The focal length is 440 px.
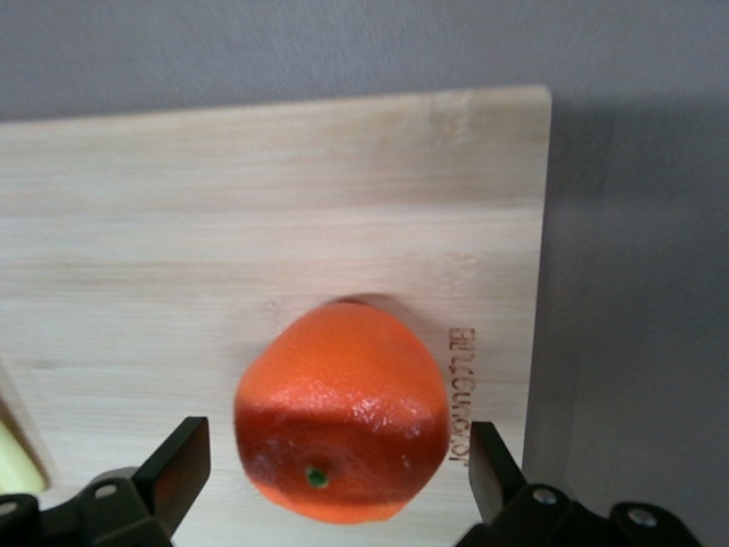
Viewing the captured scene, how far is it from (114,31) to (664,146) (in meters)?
0.200

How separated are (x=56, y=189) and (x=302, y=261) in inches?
4.08

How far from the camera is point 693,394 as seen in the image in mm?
183

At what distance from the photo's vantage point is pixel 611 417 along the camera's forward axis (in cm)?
19.2

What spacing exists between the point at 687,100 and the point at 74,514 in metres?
0.209

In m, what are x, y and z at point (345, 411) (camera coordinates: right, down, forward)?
(-0.006, 0.038, 0.126)

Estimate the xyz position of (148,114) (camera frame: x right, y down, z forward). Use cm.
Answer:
(-8.1, -6.1, 16.3)

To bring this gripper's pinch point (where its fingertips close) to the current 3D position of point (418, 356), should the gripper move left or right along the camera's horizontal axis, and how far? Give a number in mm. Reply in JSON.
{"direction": "right", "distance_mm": 27}

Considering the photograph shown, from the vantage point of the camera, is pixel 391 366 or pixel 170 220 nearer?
pixel 391 366

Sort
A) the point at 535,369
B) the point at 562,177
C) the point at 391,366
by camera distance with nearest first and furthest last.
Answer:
the point at 391,366 < the point at 562,177 < the point at 535,369

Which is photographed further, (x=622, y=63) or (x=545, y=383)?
(x=545, y=383)

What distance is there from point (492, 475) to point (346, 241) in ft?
0.302

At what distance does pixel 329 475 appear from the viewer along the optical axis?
0.128m

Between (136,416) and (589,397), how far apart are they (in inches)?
8.33

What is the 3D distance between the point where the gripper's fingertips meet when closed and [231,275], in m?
0.079

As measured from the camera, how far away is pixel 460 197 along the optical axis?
154 mm

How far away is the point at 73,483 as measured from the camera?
0.241 m

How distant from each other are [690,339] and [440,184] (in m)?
0.120

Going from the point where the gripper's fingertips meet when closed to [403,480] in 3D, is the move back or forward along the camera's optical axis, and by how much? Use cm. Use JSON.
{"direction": "back", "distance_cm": 3.3}

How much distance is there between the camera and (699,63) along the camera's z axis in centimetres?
14.0

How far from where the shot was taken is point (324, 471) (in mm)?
128

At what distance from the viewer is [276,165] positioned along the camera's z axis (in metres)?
0.159

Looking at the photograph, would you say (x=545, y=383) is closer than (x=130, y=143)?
No

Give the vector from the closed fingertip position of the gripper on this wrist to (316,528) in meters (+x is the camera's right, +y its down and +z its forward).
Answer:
(-0.017, 0.067, 0.062)

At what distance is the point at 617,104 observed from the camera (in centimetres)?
14.7

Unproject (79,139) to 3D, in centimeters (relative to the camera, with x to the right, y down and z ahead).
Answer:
(-11.0, -5.3, 16.7)

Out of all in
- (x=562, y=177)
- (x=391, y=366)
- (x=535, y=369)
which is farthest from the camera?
(x=535, y=369)
